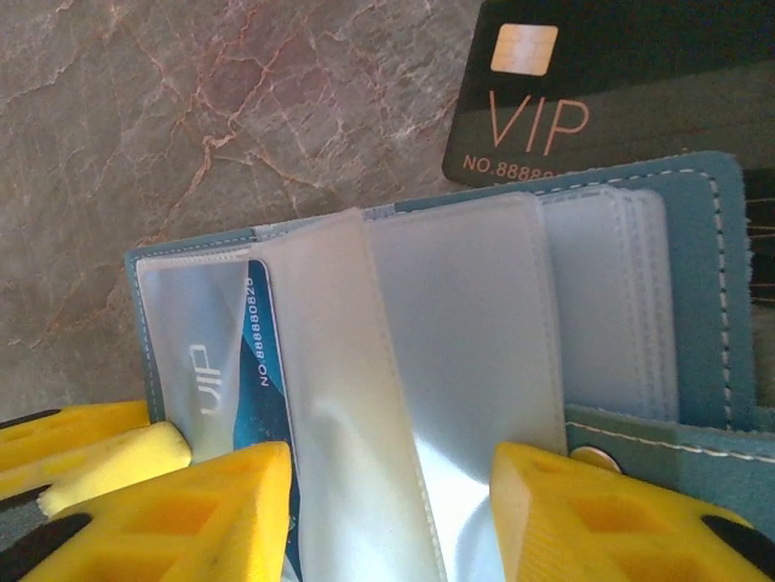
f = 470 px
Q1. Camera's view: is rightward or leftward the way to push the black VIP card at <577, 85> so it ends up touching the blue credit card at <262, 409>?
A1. leftward

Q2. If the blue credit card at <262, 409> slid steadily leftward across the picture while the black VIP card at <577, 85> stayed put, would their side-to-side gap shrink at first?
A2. no

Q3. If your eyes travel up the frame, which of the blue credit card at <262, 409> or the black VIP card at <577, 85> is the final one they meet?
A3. the black VIP card

